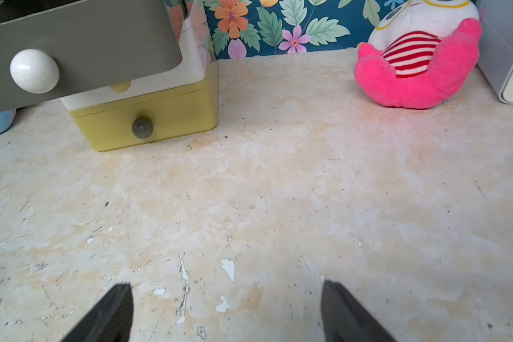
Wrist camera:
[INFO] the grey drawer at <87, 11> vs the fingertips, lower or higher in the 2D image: Higher
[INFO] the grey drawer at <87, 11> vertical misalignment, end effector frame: 0.08 m up
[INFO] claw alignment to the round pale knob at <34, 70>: 0.13 m to the left; 0.05 m up
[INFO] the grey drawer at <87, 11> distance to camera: 0.18 m
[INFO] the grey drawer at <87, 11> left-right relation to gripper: Left
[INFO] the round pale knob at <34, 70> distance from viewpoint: 0.18 m
